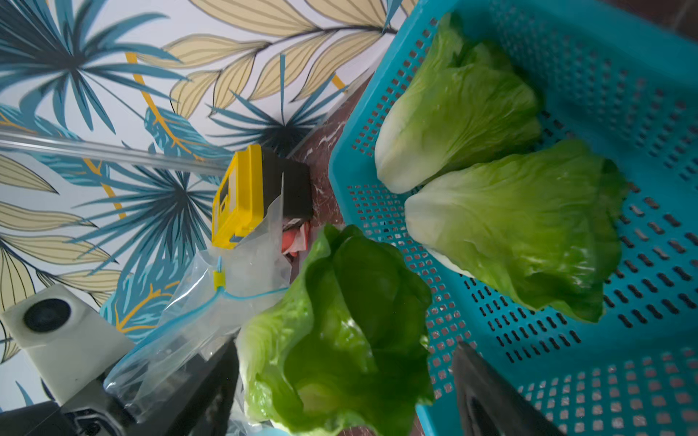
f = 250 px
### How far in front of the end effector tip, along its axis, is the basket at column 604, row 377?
5.4 cm

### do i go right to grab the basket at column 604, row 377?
Yep

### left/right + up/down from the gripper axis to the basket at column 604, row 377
Right: 19.8 cm, then down: 9.8 cm

